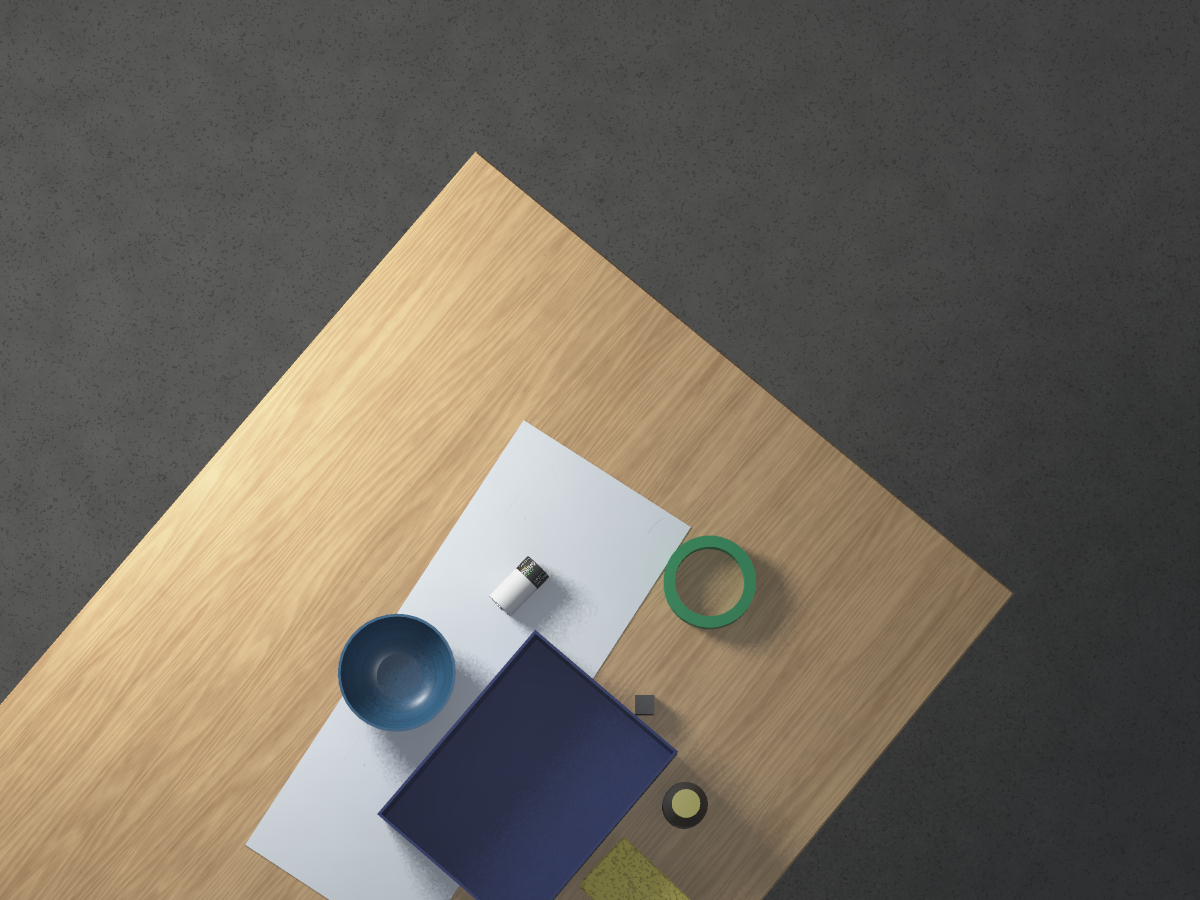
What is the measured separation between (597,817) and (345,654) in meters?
0.325

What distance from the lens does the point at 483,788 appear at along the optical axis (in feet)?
12.502

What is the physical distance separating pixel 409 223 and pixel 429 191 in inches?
2.08

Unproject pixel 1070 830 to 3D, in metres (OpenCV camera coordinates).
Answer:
(0.637, 0.515, 4.750)

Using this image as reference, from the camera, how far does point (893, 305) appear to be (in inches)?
190.92

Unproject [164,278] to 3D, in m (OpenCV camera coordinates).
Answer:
(-0.603, -0.237, 4.856)

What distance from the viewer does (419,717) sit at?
12.468 feet

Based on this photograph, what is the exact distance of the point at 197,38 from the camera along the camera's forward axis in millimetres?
4903

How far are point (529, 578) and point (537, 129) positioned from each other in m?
1.221

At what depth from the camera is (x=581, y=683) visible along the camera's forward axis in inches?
150.64

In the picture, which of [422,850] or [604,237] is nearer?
[422,850]

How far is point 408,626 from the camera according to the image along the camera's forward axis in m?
3.812

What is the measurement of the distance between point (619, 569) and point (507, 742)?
0.225m

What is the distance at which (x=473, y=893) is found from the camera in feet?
12.219

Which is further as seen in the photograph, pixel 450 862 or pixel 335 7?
pixel 335 7

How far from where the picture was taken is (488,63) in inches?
192.80
